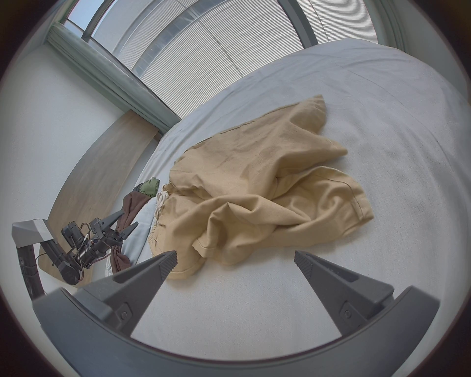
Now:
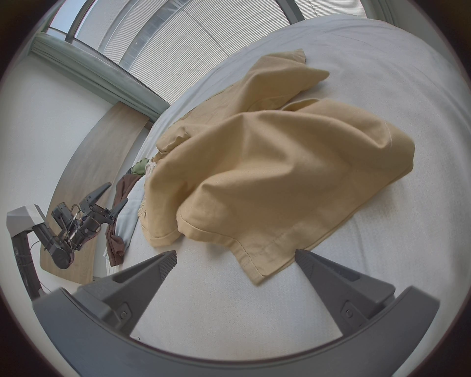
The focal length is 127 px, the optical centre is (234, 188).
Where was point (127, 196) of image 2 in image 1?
[136, 217]
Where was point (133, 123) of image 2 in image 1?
[142, 134]
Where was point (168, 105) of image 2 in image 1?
[179, 119]
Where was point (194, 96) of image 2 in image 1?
[207, 121]
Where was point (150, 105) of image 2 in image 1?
[160, 117]
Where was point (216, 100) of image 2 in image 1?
[231, 137]
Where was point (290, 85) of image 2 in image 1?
[311, 160]
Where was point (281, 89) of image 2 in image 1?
[302, 165]
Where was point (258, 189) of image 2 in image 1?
moved
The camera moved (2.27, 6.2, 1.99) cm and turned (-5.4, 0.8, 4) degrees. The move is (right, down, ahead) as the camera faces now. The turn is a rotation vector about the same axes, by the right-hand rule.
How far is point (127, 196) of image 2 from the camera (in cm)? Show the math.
Same point in image 1: (136, 217)
Lens distortion: too large to triangulate
Depth ≈ 36.7 cm
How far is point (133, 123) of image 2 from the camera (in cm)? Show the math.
Same point in image 1: (142, 134)
Lens distortion: too large to triangulate
Depth ≈ 92.6 cm
